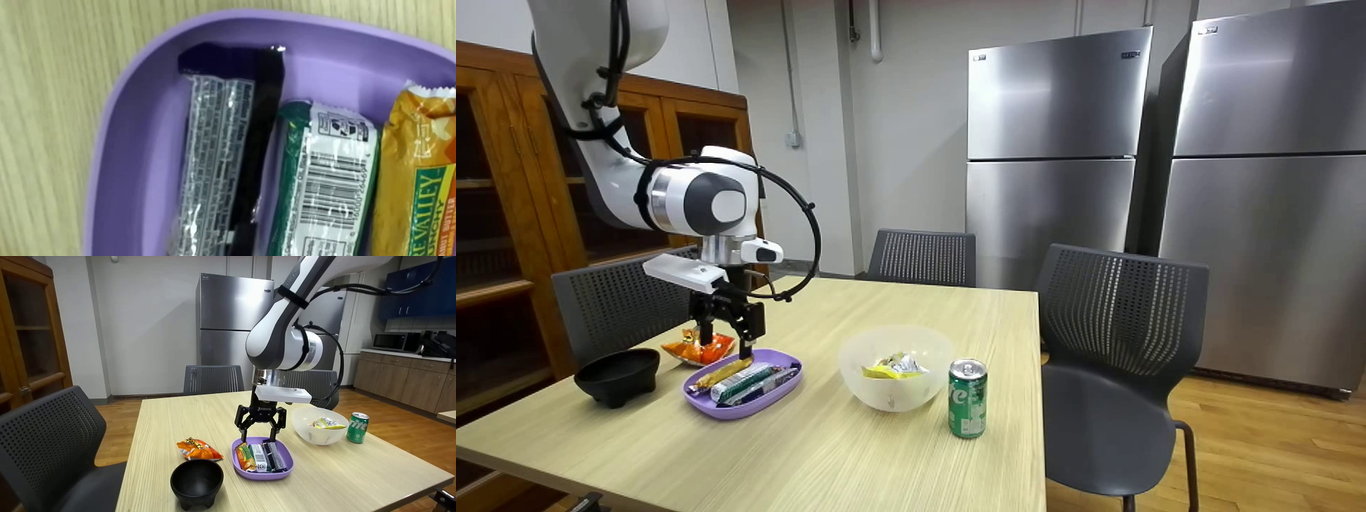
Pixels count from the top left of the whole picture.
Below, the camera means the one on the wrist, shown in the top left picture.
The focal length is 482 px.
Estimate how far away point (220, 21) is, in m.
0.186
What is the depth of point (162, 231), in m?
0.230
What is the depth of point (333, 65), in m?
0.222
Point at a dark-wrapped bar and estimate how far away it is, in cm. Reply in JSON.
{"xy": [222, 163], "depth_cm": 20.1}
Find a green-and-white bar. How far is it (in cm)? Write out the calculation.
Pixel: (327, 210)
Edges: (278, 209), (363, 226)
Size in the image = √((363 − 278)² + (226 − 209)²) = 87 px
Real size ≈ 3.8 cm
Depth = focal length × real size / size in the image = 482 × 3.8 / 87 = 21.1 cm
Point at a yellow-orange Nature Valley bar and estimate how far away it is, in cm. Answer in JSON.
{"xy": [413, 237], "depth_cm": 20.4}
